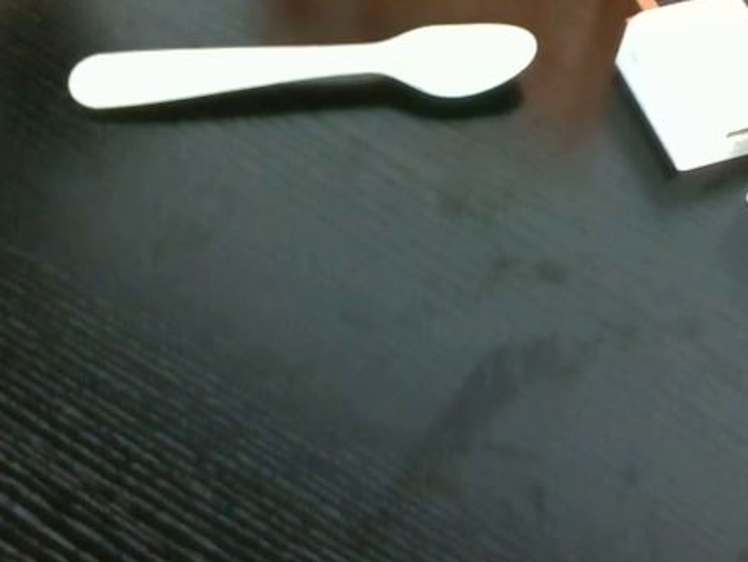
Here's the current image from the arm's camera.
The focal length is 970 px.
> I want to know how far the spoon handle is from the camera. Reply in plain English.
The picture puts the spoon handle at a depth of 33.5 cm.
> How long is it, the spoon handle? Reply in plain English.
The length of the spoon handle is about 10.5 cm.
